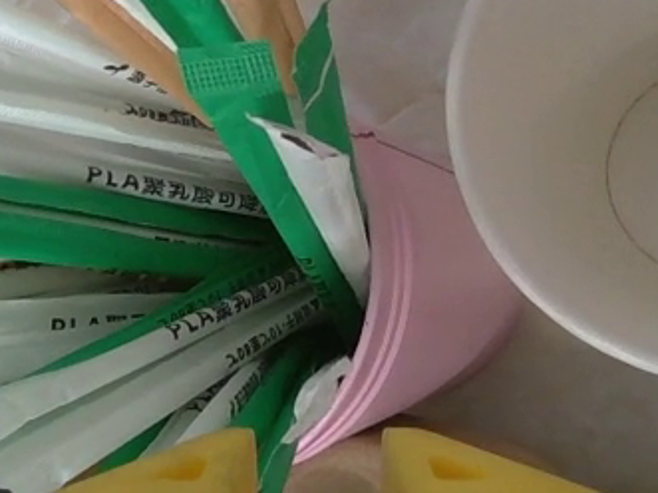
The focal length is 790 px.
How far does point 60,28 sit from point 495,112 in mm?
91

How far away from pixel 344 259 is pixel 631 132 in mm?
101

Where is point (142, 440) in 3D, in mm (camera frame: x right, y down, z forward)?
(-42, 43, 179)

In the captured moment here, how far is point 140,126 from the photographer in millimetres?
183

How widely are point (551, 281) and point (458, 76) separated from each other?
0.037 meters

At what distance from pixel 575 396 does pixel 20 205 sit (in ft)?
0.722

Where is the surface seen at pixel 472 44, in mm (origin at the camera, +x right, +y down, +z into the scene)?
(24, -35, 131)

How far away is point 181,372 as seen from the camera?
0.186 metres

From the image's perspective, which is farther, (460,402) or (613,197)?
(460,402)

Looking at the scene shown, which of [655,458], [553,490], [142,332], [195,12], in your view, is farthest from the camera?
[655,458]

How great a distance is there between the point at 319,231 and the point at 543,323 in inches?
6.95

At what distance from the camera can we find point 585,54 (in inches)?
6.84

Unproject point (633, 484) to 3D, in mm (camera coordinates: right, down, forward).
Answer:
(112, 87, 298)

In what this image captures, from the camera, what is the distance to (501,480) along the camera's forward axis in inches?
3.09

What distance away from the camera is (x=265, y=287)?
215 mm

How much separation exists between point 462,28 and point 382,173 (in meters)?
0.056

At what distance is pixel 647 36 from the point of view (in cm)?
18.7

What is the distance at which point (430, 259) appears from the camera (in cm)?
21.1

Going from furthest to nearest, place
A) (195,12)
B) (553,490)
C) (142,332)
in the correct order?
(142,332) > (195,12) > (553,490)

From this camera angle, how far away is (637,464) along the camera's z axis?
0.297 m

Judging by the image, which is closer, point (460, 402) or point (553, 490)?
point (553, 490)

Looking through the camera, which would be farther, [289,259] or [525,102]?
[289,259]

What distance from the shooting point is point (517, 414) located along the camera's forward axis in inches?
12.44
